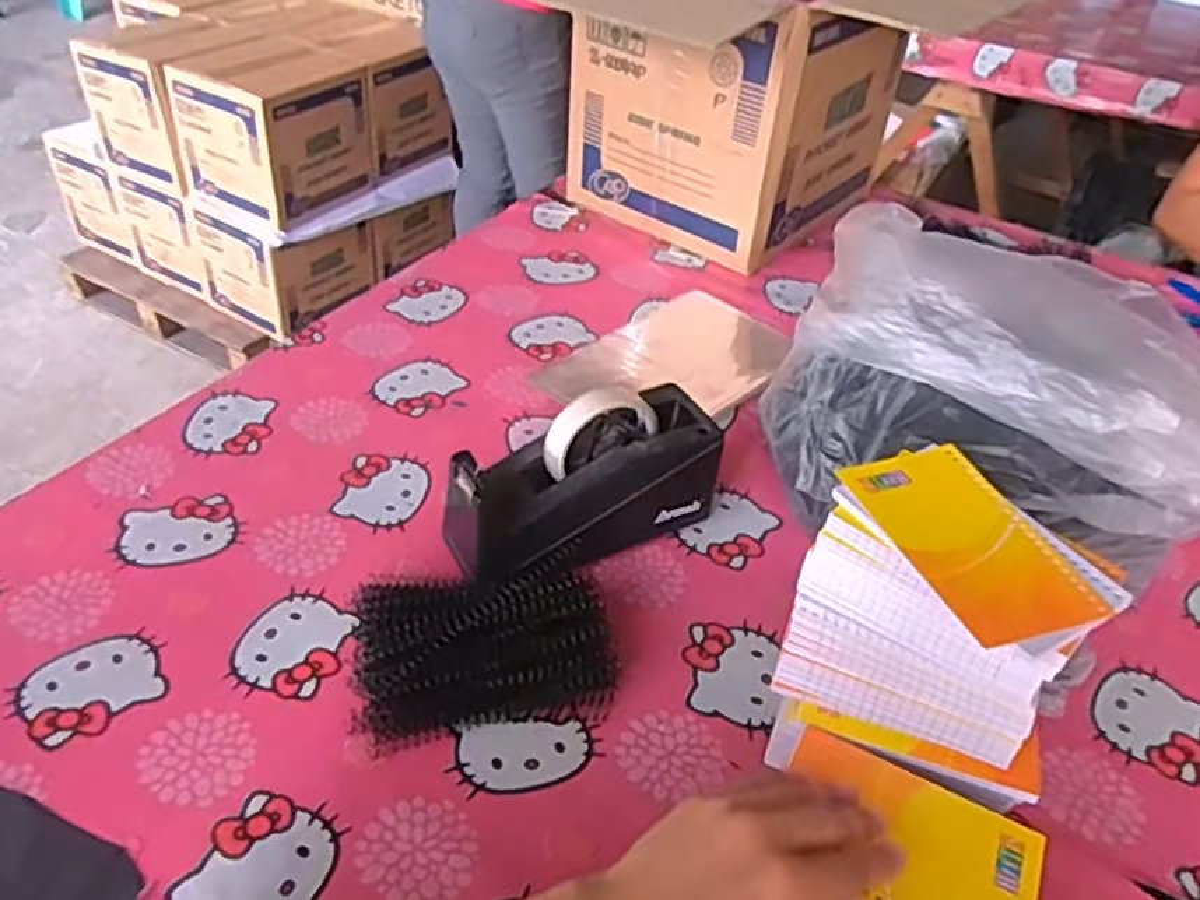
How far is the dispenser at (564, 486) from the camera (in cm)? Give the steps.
Edges: (444, 540), (722, 429)
Actual size ≈ 22.1 cm
Size in the image = √((722 - 444)² + (540 - 429)²) = 299 px
Focal length ≈ 900 px
Depth = focal length × actual size / size in the image = 900 × 22.1 / 299 = 66.5 cm
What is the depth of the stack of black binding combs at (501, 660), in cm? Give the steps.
Edges: (353, 672), (606, 622)
Actual size ≈ 16.9 cm
Size in the image = √((606 - 353)² + (672 - 622)²) = 258 px
Depth = focal length × actual size / size in the image = 900 × 16.9 / 258 = 59.0 cm
